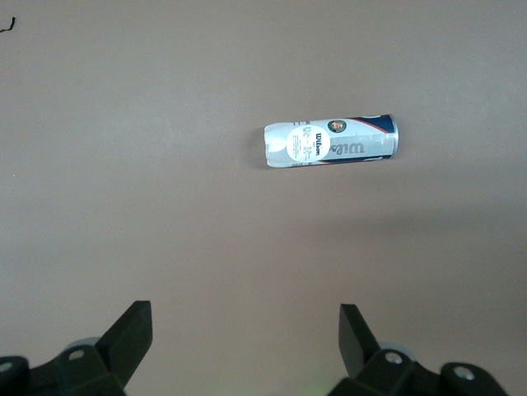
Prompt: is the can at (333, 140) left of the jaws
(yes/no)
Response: no

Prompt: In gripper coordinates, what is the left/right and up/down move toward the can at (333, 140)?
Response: Move 0.118 m to the right and 0.128 m up.

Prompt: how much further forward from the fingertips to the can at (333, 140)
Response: I'd say 0.357 m.

